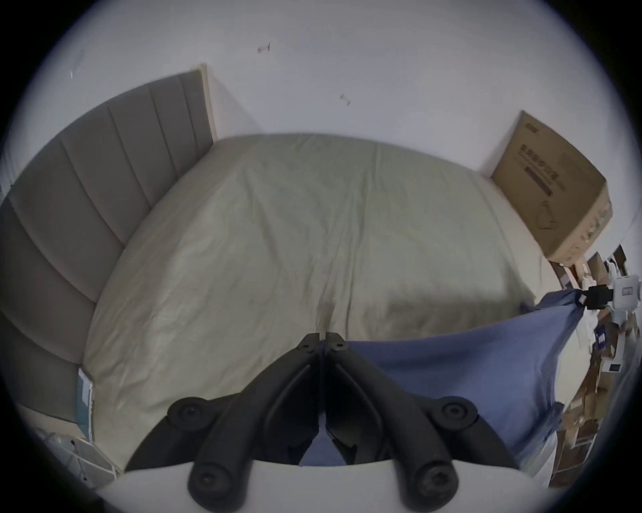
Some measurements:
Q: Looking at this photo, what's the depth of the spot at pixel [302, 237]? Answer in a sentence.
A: The spot at pixel [302, 237] lies at roughly 354 mm from the camera.
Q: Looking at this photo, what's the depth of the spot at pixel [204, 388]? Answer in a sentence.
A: The spot at pixel [204, 388] lies at roughly 189 mm from the camera.
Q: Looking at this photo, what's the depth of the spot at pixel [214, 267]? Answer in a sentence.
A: The spot at pixel [214, 267] lies at roughly 303 mm from the camera.
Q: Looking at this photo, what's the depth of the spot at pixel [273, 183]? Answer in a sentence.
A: The spot at pixel [273, 183] lies at roughly 458 mm from the camera.
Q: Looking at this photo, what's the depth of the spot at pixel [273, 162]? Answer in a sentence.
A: The spot at pixel [273, 162] lies at roughly 531 mm from the camera.
